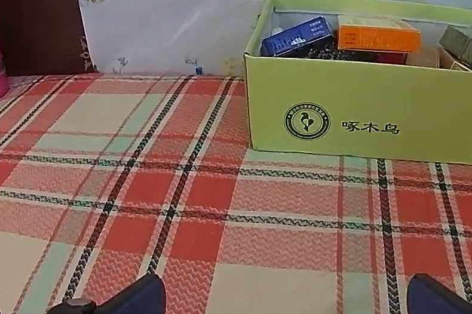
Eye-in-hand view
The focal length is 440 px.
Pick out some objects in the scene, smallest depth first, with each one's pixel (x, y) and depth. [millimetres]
1. orange box: [379, 34]; 328 mm
2. blue box: [290, 42]; 356 mm

